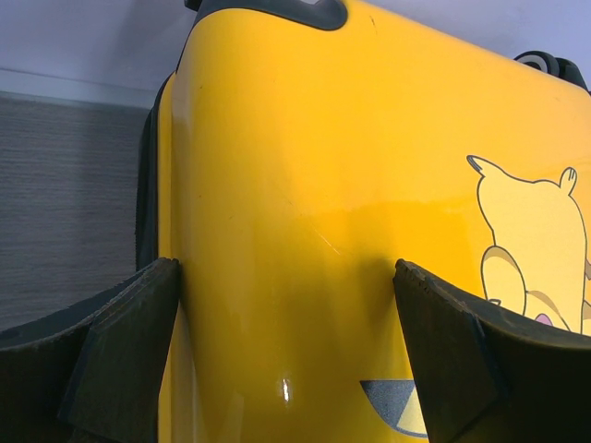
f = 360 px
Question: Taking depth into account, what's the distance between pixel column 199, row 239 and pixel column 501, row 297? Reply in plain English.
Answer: The real-world distance between pixel column 199, row 239 and pixel column 501, row 297 is approximately 14.5 cm.

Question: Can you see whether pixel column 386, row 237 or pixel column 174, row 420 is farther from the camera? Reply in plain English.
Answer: Of pixel column 386, row 237 and pixel column 174, row 420, the more remote from the camera is pixel column 386, row 237.

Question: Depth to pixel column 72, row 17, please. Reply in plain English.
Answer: The camera is separated from pixel column 72, row 17 by 26.4 cm.

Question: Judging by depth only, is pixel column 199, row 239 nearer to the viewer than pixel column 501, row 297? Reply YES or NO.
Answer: YES.

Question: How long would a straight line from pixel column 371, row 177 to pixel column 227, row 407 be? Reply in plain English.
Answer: A string stretched from pixel column 371, row 177 to pixel column 227, row 407 would measure 10.4 cm.

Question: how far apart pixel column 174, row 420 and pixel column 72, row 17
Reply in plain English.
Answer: Between pixel column 174, row 420 and pixel column 72, row 17, the distance is 28.7 cm.

